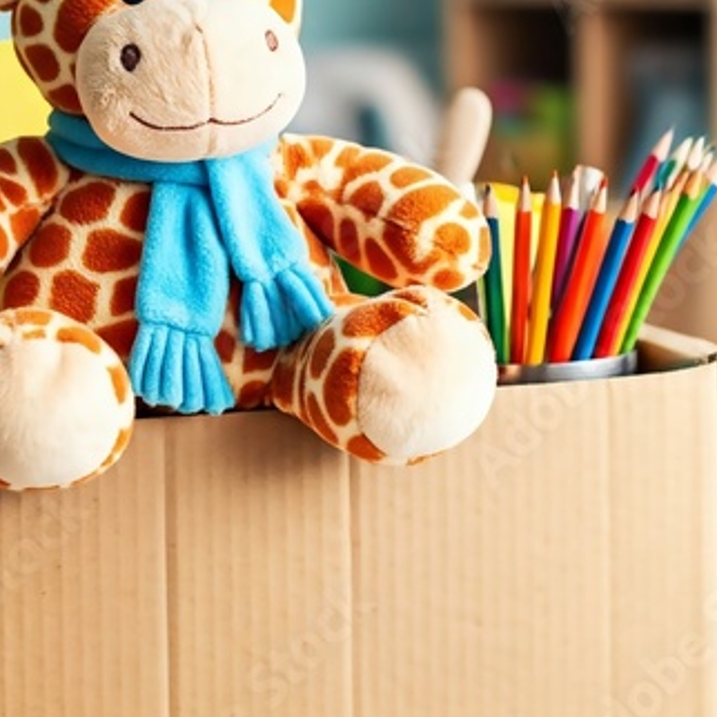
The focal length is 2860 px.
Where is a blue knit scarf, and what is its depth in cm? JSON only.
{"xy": [203, 266], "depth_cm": 104.3}
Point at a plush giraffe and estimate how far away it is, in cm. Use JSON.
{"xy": [172, 165], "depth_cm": 105.2}
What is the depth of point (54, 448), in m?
0.976
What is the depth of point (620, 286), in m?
1.089
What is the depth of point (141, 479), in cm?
102.3
